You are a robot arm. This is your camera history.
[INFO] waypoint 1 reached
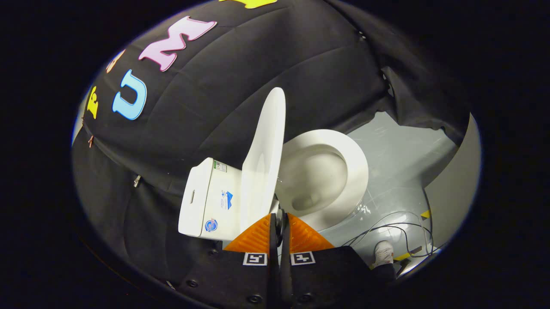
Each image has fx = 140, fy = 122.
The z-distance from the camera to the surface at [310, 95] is 63 cm.
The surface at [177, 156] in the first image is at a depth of 67 cm.
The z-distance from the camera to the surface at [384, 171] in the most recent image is 61 cm.
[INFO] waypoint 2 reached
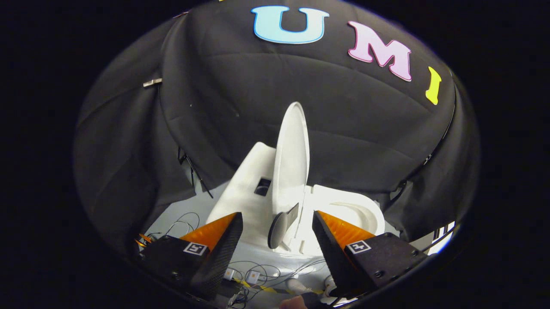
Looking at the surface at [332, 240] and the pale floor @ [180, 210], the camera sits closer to the surface at [332, 240].
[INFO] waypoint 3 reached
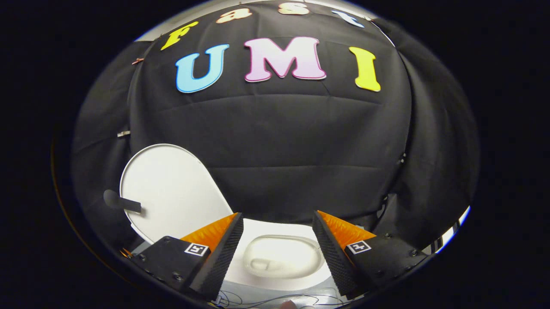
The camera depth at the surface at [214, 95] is 49 cm.
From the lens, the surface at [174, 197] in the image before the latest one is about 95 cm away.
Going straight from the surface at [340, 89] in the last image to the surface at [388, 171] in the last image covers 61 cm.
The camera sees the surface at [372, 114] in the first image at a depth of 80 cm.
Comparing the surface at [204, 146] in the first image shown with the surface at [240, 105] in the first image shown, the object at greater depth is the surface at [204, 146] in the first image shown.
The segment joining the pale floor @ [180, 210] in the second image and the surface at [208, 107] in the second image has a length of 98 cm.
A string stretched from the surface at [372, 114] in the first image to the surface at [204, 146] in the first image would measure 114 cm.
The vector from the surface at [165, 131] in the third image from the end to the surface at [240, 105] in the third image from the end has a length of 43 cm.
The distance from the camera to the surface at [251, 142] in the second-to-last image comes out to 79 cm.
